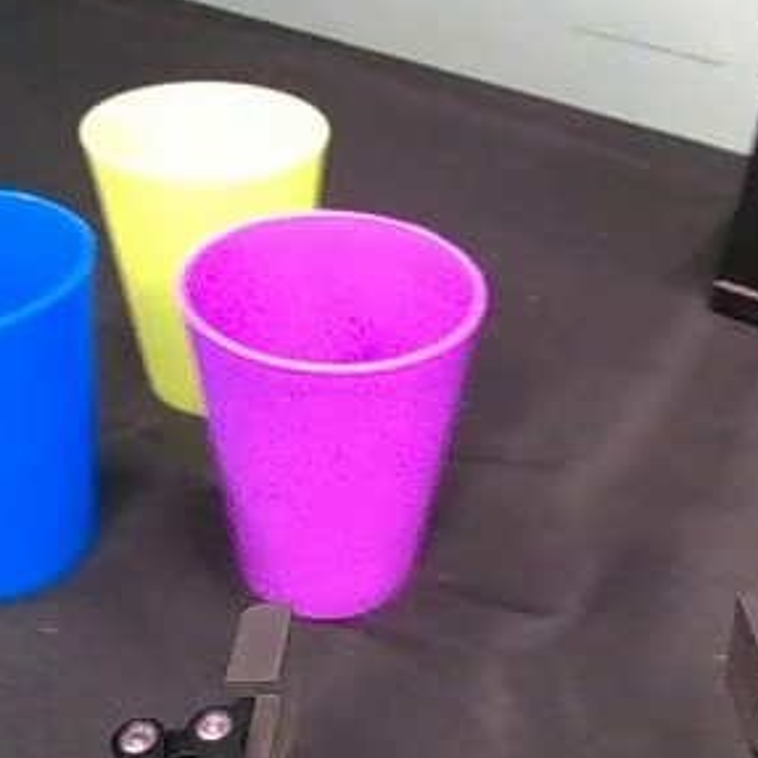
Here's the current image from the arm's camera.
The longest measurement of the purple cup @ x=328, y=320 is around 93 millimetres.
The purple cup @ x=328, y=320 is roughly 54 millimetres across.
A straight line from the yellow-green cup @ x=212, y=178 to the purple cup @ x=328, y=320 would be 44 millimetres long.
